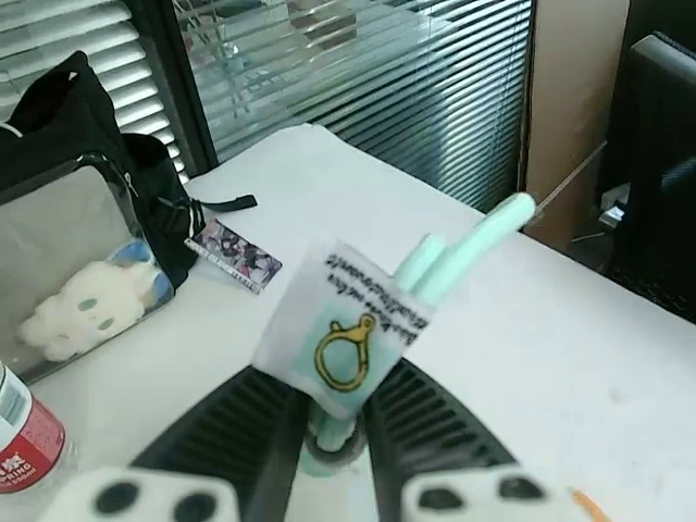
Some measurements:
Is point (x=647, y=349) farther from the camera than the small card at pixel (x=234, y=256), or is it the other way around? The small card at pixel (x=234, y=256).
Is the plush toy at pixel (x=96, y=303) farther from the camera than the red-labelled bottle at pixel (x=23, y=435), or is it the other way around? The plush toy.
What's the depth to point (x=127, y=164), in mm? 457 millimetres.
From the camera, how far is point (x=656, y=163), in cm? 55.7 centimetres.
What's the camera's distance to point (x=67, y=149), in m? 0.405 metres.
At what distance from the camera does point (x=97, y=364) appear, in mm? 478 millimetres.
